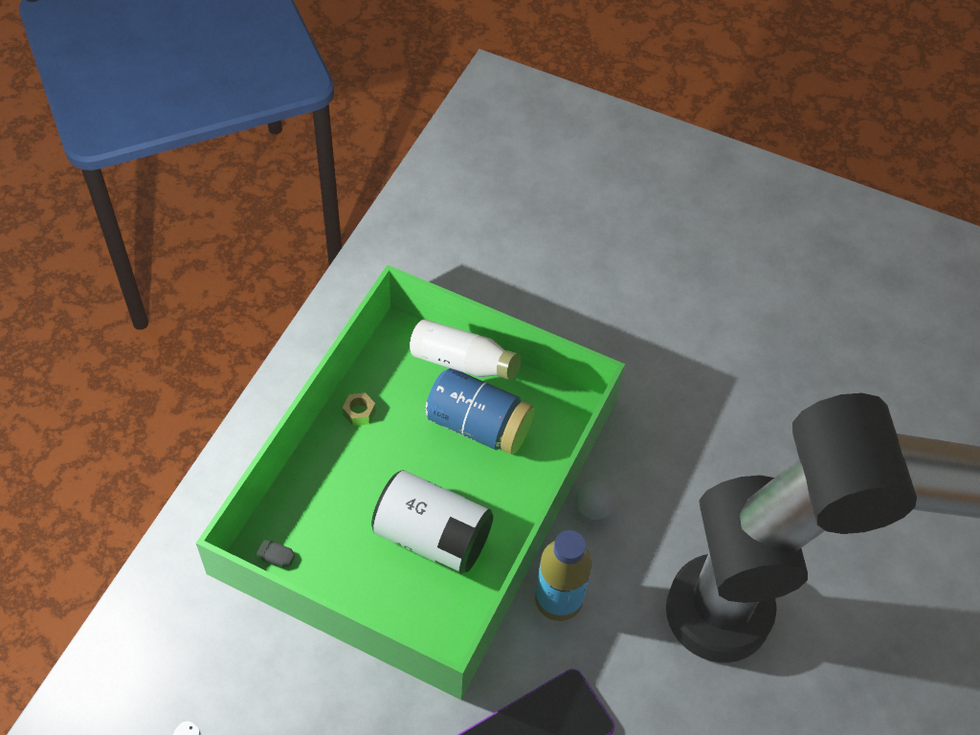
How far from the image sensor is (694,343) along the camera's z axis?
5.091 ft

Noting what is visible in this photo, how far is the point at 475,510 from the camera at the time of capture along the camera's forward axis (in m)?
1.335

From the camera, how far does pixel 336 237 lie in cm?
240.2

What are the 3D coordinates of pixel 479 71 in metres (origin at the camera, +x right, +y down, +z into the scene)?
(-0.014, -0.409, 1.793)

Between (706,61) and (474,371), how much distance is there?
1.647 m

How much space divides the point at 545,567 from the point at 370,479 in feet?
0.823

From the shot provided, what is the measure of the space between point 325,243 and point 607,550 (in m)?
1.283

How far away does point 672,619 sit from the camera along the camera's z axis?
1332 millimetres

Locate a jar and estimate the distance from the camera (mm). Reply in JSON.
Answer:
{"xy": [478, 411], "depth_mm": 1413}

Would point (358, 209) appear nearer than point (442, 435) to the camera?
No

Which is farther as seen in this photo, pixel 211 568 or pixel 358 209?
pixel 358 209

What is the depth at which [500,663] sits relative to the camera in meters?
1.321

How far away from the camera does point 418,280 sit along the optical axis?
1494 mm

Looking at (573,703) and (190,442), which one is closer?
(573,703)

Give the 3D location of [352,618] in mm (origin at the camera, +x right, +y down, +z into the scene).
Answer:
(-134, 245, 1263)

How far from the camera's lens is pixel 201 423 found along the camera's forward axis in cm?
228.3

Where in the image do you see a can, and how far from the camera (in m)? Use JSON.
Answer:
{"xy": [432, 522], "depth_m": 1.325}

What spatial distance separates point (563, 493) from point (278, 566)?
1.018ft

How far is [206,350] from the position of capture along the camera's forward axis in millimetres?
2368
